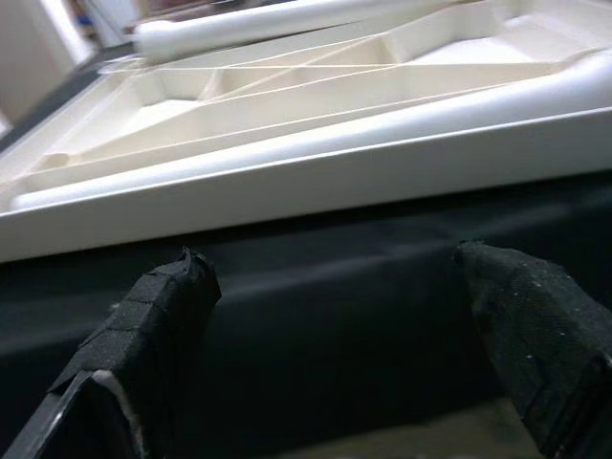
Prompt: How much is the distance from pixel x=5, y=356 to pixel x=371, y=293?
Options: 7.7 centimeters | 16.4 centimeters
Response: 16.4 centimeters

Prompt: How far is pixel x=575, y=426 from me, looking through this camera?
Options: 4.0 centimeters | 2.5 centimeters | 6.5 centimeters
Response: 6.5 centimeters

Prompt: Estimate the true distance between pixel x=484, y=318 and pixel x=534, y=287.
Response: 2.2 centimeters

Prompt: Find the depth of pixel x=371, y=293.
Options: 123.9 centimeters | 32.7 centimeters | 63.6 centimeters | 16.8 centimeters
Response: 16.8 centimeters

